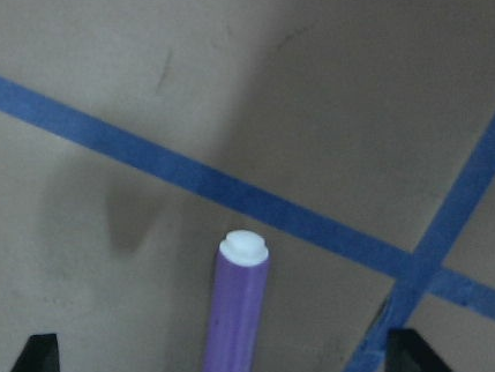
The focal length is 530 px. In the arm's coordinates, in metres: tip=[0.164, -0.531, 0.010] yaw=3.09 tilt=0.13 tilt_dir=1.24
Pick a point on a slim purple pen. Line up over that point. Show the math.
Slim purple pen: pixel (234, 334)
Where the gripper would land: (217, 321)
Offset right in the image ≈ 0.005 m
Offset up in the image ≈ -0.005 m
Image right, in the arm's axes = (cos(yaw), sin(yaw)) = (cos(3.09), sin(3.09)) = (-0.999, 0.052)
Image up, in the arm's axes = (-sin(yaw), cos(yaw)) = (-0.052, -0.999)
Move = offset right × image right + offset up × image up = 0.005 × (-0.999, 0.052) + (-0.005) × (-0.052, -0.999) = (-0.005, 0.005) m
New position = tip + move = (0.164, -0.531) + (-0.005, 0.005) = (0.159, -0.526) m
Distance to move = √((-0.005)² + 0.005²) = 0.007 m
Lined up before the move (within 0.02 m)? 0.007 < 0.02, so yes
